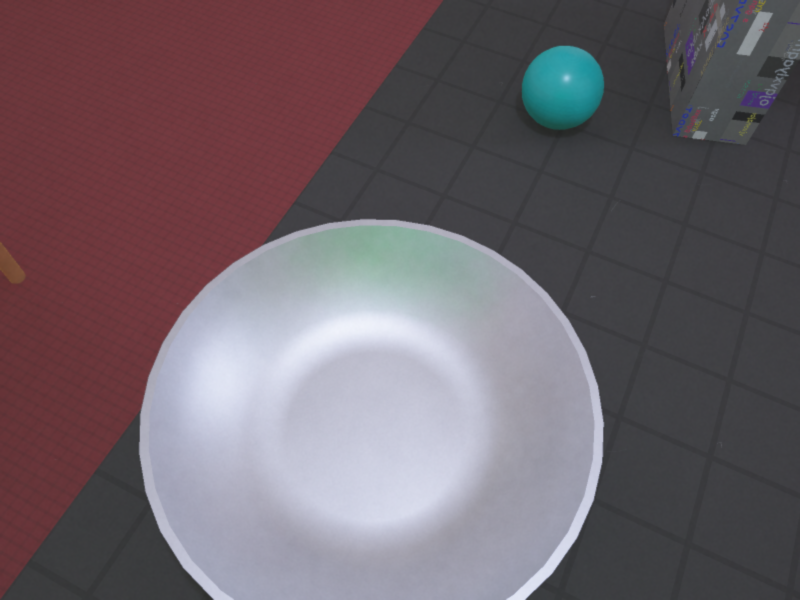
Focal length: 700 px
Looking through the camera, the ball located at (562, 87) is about 32.7cm away.
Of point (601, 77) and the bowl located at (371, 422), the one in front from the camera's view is the bowl located at (371, 422).
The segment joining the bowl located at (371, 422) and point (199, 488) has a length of 6.7cm.
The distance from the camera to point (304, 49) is 162.4cm.
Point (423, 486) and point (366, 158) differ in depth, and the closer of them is point (423, 486).
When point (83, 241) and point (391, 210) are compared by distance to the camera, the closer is point (391, 210).
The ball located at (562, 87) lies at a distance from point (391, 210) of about 9.9cm.
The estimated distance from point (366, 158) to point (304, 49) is 139.4cm.
